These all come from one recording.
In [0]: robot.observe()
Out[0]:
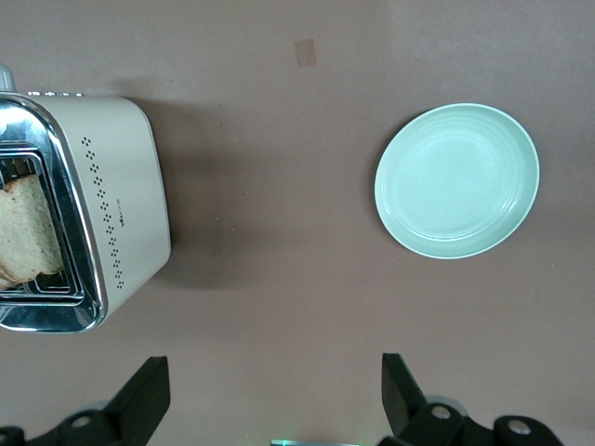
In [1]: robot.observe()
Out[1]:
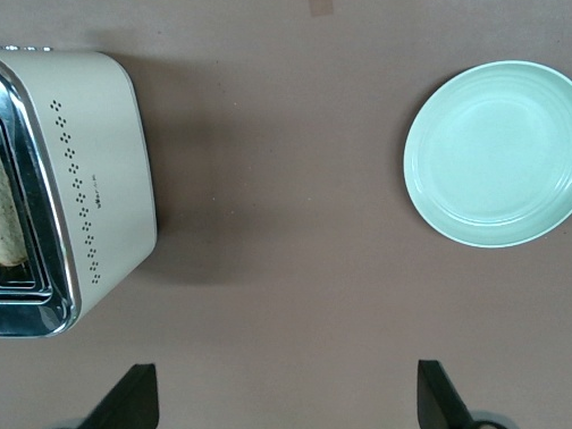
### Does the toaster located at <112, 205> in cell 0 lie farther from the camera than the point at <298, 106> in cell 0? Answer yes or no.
no

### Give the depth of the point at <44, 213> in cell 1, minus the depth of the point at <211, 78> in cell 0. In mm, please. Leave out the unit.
-91

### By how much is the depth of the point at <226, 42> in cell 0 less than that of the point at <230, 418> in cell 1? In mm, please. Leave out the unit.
209

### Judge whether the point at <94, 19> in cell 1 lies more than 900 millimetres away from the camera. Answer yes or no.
no

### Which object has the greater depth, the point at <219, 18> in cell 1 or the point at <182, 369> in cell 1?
point at <182, 369> in cell 1

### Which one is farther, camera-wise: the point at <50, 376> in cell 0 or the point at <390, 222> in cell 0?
point at <50, 376> in cell 0

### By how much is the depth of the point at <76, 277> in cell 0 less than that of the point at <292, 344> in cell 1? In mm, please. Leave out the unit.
221

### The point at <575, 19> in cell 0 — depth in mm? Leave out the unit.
398

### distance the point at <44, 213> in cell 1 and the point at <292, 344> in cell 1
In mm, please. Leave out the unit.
346

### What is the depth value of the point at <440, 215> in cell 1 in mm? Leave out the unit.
479

